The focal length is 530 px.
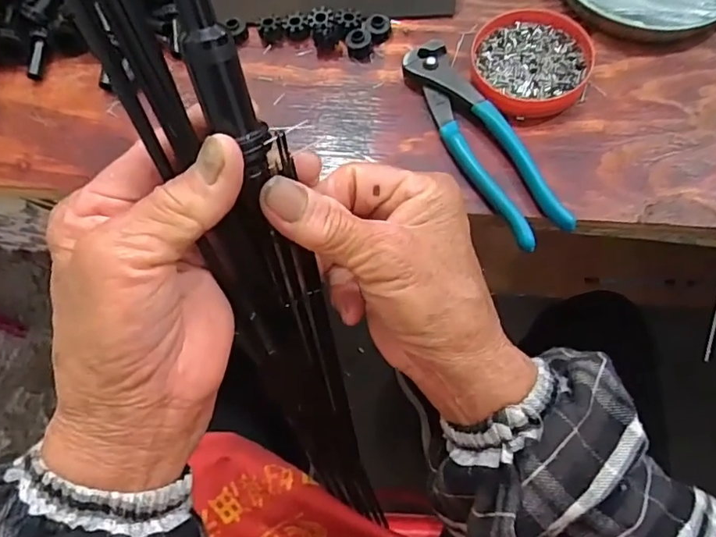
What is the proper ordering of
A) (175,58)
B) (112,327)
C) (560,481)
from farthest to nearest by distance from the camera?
(175,58) > (560,481) > (112,327)

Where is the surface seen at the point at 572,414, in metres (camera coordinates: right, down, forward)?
(0.087, 0.059, 0.210)

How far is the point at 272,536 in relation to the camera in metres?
0.42

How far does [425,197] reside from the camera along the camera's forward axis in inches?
9.19

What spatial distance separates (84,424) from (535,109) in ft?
1.02

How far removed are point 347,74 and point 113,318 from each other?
0.27 meters

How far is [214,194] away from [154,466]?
0.11 meters

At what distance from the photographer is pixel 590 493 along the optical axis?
209mm

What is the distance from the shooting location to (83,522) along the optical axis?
0.649 ft

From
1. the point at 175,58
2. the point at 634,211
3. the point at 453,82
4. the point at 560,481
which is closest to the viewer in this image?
the point at 560,481

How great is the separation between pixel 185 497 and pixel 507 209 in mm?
224

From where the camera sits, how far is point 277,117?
0.37m

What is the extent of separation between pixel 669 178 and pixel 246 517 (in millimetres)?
393

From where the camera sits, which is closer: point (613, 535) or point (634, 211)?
point (613, 535)

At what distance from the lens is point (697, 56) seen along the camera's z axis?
1.189ft

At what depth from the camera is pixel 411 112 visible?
1.195ft

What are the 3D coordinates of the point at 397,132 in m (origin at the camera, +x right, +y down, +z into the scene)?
(0.027, -0.092, 0.360)

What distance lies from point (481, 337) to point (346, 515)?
0.690 feet

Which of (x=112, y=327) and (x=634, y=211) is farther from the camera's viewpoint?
(x=634, y=211)

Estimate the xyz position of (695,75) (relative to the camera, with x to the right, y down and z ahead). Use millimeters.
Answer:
(235, -135, 356)

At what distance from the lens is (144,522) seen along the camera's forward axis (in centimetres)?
21.2

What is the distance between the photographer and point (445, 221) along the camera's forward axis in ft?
0.76

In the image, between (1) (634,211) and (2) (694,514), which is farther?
(1) (634,211)
